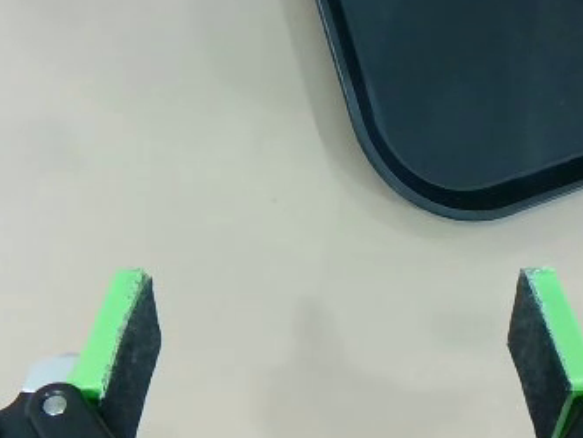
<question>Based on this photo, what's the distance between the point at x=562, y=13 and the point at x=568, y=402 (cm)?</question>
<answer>26.5 cm</answer>
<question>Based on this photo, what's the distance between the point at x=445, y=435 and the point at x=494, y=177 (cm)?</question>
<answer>12.8 cm</answer>
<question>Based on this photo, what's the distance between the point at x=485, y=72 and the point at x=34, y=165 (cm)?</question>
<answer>21.7 cm</answer>
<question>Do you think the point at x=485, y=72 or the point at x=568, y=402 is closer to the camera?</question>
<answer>The point at x=568, y=402</answer>
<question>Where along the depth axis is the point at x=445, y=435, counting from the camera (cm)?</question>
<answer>29.0 cm</answer>
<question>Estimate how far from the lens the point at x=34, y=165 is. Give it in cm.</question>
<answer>26.6 cm</answer>
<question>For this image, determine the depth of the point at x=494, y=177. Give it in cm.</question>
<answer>29.3 cm</answer>
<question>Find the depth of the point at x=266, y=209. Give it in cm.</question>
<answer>28.1 cm</answer>
